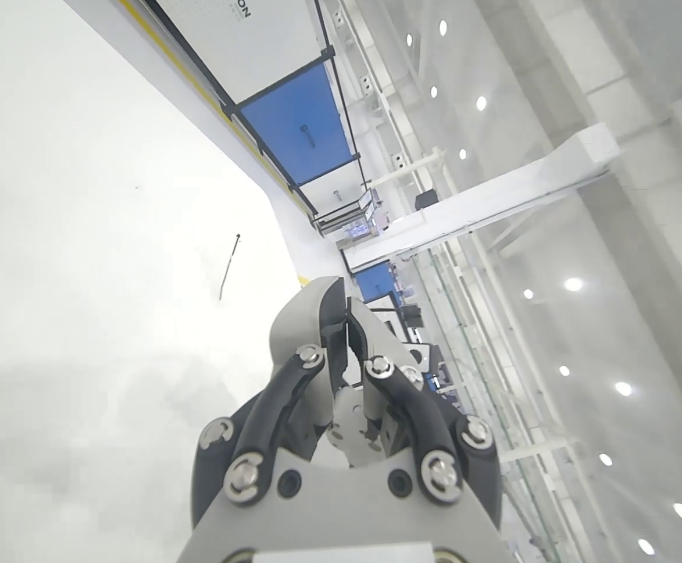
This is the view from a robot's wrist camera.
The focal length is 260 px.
which is deeper the spot at pixel x=334, y=15 or the spot at pixel x=115, y=204
[a] the spot at pixel x=334, y=15
[b] the spot at pixel x=115, y=204
a
Estimate the camera's range to the spot at pixel x=510, y=154.
[a] 6.88 meters
[b] 3.16 meters
[c] 14.94 meters
b
camera to the spot at pixel x=587, y=179 distance pls
[a] 1.24 meters
[b] 4.34 meters
[c] 8.12 meters
[d] 2.32 meters
d
please estimate depth for the spot at pixel x=371, y=28
[a] 0.93 meters
[b] 2.03 meters
[c] 4.44 meters
c
